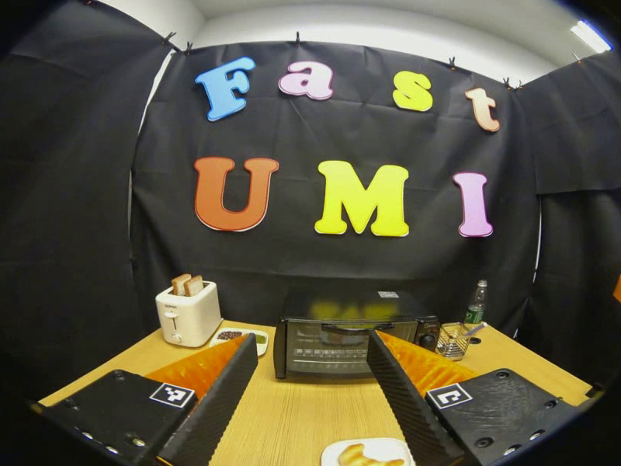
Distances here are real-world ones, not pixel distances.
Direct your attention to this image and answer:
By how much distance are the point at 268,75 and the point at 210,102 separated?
26.9 centimetres

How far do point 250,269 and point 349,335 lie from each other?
491 mm

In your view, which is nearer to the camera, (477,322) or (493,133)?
(477,322)

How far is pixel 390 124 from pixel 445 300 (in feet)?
2.605

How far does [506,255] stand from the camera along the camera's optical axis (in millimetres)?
794

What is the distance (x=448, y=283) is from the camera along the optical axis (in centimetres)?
81.0

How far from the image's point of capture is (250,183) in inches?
32.61

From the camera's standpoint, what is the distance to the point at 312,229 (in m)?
0.837

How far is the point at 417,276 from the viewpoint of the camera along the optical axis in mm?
814

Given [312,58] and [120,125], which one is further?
[312,58]

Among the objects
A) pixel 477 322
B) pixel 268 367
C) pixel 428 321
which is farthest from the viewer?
pixel 477 322

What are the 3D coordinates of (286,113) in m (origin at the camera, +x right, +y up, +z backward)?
(-0.095, 0.511, -0.836)

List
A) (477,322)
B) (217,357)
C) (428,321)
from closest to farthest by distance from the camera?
(217,357) < (428,321) < (477,322)

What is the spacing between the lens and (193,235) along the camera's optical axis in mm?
789

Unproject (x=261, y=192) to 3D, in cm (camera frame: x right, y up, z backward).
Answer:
(-16.7, 15.8, -83.1)

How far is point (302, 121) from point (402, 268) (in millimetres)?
709

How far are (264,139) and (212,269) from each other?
0.555 metres

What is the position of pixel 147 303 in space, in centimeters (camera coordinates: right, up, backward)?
(-62.5, -30.6, -76.2)

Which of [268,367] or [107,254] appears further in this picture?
[107,254]

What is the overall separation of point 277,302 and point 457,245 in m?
0.692

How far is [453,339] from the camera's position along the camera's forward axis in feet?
1.585

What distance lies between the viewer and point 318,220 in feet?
2.752

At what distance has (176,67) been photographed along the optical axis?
2.373ft
